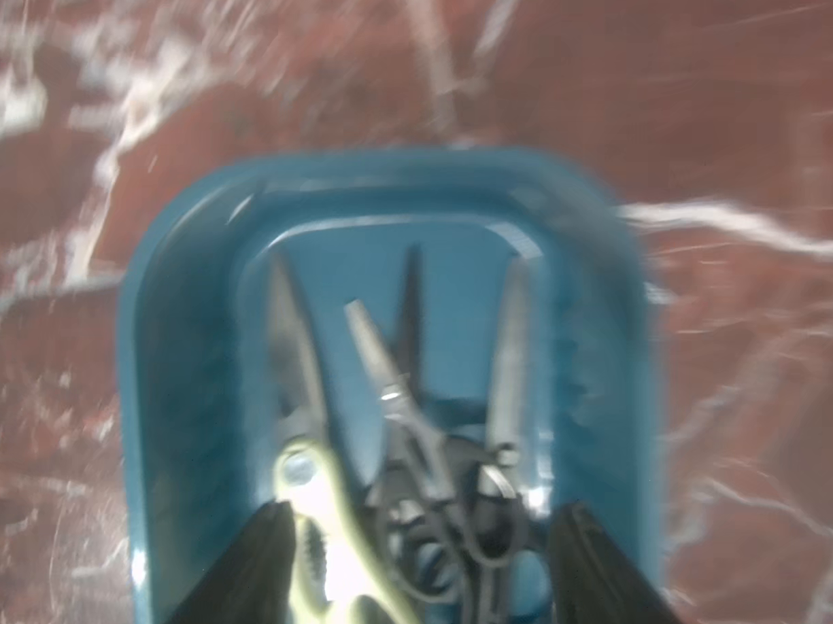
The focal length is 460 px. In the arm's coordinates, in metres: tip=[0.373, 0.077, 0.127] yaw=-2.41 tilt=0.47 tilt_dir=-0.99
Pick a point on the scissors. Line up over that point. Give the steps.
Scissors: at (337, 573)
Going straight down, the gripper lands at: (404, 387)
Error right in the image: about -0.028 m
Error up in the image: about -0.073 m
Image right, in the arm's axes = (cos(yaw), sin(yaw)) = (cos(-2.41), sin(-2.41)) = (-0.744, -0.668)
Image up, in the arm's axes = (-sin(yaw), cos(yaw)) = (0.668, -0.744)
Move = error right * image right + error up * image up = -0.028 * (-0.744, -0.668) + (-0.073) * (0.668, -0.744) = (-0.028, 0.073) m
New position = tip + move = (0.373, 0.077) + (-0.028, 0.073) = (0.345, 0.150) m
Distance to move = sqrt((-0.028)^2 + 0.073^2) = 0.078 m
Lined up already (within 0.02 m)? 0.078 >= 0.02, so no
